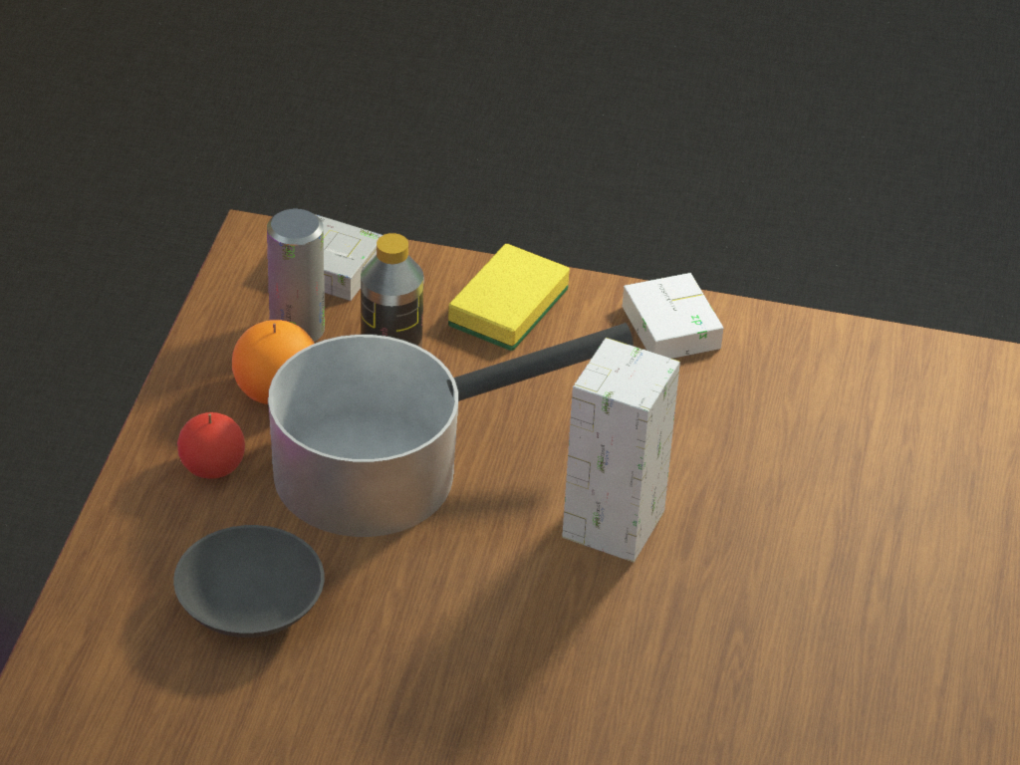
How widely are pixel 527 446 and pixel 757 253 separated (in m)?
1.36

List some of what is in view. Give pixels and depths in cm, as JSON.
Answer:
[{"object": "bowl", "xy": [248, 580], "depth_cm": 238.0}, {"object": "can", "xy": [297, 270], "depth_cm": 255.1}]

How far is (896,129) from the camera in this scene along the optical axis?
4.05m

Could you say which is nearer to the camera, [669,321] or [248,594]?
[248,594]

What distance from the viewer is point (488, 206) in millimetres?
3877

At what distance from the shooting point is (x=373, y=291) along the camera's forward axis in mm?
2548

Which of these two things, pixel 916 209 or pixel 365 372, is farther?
pixel 916 209

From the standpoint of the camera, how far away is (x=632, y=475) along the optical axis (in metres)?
2.35

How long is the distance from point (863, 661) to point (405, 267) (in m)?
0.57

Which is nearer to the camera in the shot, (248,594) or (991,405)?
(248,594)

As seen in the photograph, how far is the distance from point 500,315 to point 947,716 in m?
0.61

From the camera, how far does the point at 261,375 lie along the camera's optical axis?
2507mm

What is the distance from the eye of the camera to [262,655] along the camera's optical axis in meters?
2.32

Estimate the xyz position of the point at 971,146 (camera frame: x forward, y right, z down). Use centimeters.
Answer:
(402.6, 68.5, -35.0)

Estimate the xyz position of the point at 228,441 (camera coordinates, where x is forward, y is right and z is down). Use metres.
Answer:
(2.447, -0.254, 0.053)

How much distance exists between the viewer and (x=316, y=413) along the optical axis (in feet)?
8.30

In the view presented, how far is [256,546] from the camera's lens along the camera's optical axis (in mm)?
2390

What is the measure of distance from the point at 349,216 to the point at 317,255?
1.30 m
